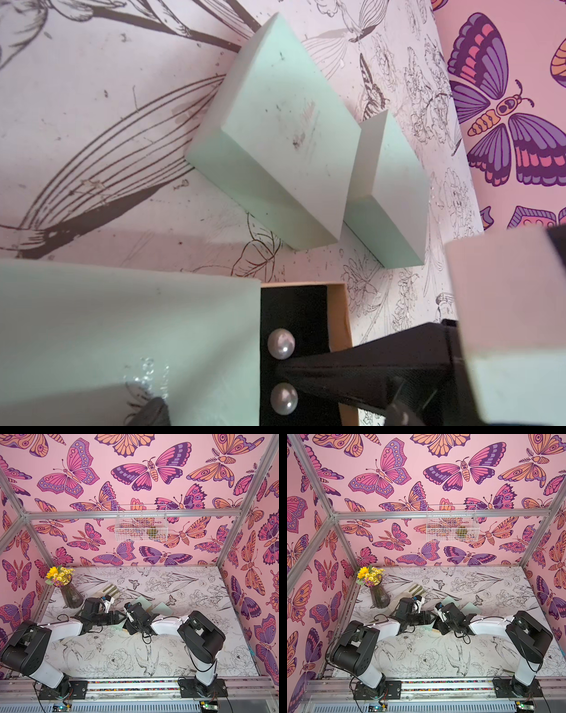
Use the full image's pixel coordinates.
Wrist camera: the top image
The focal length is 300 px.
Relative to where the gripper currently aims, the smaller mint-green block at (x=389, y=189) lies 8.6 cm right and 1.7 cm up.
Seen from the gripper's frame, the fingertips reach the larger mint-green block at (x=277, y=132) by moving 0.0 cm left, 6.5 cm up and 10.0 cm forward.
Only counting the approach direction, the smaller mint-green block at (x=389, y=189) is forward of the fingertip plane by 16.5 cm.
